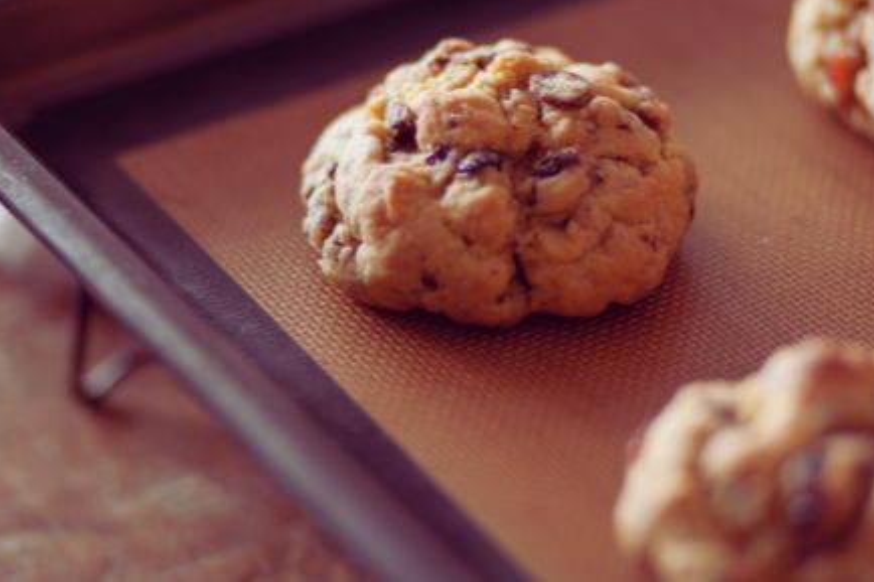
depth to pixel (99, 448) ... 19.7 inches.
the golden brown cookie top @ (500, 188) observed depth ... 16.2 inches.
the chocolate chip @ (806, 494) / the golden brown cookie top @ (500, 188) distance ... 3.4 inches.
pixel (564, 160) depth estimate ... 16.4 inches.
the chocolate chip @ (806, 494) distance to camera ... 13.8 inches.
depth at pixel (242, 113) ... 18.3 inches.
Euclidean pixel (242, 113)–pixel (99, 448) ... 3.2 inches.
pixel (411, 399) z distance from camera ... 15.9 inches.
